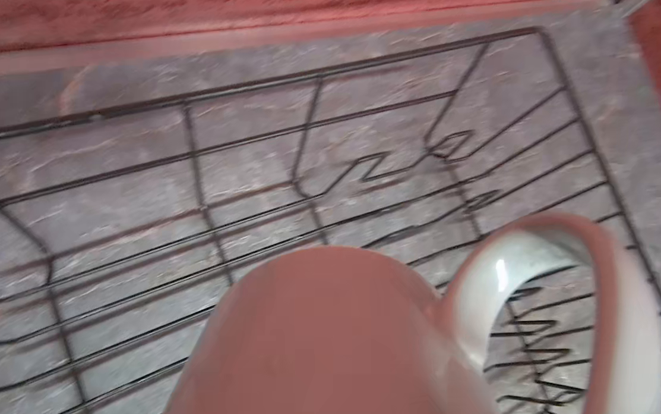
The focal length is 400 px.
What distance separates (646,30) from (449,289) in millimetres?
737

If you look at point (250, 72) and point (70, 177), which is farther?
point (250, 72)

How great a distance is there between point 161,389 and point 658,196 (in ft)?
1.935

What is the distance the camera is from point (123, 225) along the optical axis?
301 mm

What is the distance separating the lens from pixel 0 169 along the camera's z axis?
289 millimetres

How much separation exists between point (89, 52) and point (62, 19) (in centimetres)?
2.6

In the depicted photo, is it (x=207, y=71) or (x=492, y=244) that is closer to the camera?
(x=492, y=244)

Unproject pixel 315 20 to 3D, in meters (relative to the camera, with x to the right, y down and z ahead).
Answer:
(-0.015, -0.169, 0.416)

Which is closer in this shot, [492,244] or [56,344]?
[492,244]

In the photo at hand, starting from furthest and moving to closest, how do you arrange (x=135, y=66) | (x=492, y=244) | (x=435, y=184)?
(x=435, y=184) → (x=135, y=66) → (x=492, y=244)

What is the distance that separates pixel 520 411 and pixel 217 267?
0.301 m

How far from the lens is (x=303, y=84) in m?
0.388

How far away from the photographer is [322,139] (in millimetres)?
377

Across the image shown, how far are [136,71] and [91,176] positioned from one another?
0.093m

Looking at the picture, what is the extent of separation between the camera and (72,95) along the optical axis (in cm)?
32.0

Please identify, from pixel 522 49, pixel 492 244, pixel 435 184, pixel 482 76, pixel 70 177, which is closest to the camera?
pixel 492 244

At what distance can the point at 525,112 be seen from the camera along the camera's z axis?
0.471 metres

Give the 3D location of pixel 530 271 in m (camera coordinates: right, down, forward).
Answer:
(0.039, 0.012, 0.078)

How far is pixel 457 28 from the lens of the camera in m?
0.474

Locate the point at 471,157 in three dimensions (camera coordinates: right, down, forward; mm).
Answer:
(148, -46, 427)

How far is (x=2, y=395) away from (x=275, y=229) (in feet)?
0.693

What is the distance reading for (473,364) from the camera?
7.6 cm

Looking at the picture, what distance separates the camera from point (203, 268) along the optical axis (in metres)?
0.309
